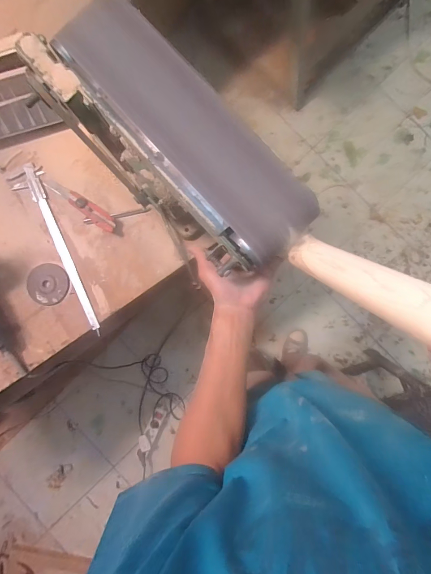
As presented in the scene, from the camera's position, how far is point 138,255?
2.147 ft

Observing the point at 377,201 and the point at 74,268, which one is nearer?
the point at 74,268

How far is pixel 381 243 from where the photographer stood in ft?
4.382

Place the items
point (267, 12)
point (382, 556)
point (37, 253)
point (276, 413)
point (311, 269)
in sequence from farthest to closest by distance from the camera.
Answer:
point (267, 12) > point (37, 253) > point (276, 413) > point (311, 269) > point (382, 556)

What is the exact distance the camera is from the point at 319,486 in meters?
0.247

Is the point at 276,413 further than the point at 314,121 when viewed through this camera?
No

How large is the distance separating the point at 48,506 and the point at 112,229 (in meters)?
1.332

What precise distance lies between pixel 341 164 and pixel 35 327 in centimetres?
133.2

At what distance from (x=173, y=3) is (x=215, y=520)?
154.2 centimetres

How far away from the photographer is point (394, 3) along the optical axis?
1294 millimetres

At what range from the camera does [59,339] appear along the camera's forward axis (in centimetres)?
64.7

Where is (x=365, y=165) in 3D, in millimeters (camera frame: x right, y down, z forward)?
(666, -539, 1355)

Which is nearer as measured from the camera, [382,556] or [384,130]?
[382,556]

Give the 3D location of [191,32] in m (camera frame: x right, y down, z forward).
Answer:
(-0.094, -1.014, 1.217)

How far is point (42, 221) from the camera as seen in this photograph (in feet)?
2.151

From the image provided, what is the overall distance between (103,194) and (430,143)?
1405 mm

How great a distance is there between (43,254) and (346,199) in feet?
4.021

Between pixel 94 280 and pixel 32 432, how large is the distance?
106.3 centimetres

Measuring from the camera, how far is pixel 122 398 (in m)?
1.344

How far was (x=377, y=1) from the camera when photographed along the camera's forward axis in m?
1.243

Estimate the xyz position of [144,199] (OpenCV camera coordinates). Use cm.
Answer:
(-12.4, -15.5, 53.8)

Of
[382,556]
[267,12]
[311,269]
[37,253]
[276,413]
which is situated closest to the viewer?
[382,556]

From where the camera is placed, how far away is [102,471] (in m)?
1.348
